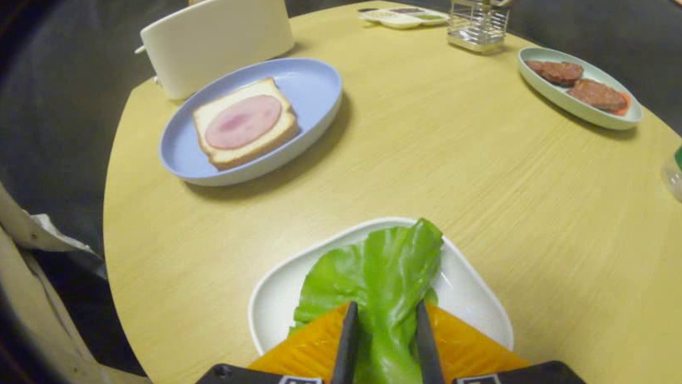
Q1. Is the distance from the camera to the spot at (512,315) greater than the distance to the spot at (541,111)? (Y/N)
A1. N

Q2. Work out whether the spot at (338,48) or the spot at (462,183) is the more distant one. Answer in a sentence.
A2. Between the spot at (338,48) and the spot at (462,183), the one lying at greater depth is the spot at (338,48).

Q3. camera distance: the spot at (199,156) less than the spot at (278,223)? (Y/N)
A3. N

Q4. What distance is the spot at (314,190) from the camera at? Answer in a sentence.
A4. In this image, the depth of the spot at (314,190) is roughly 22.1 centimetres.

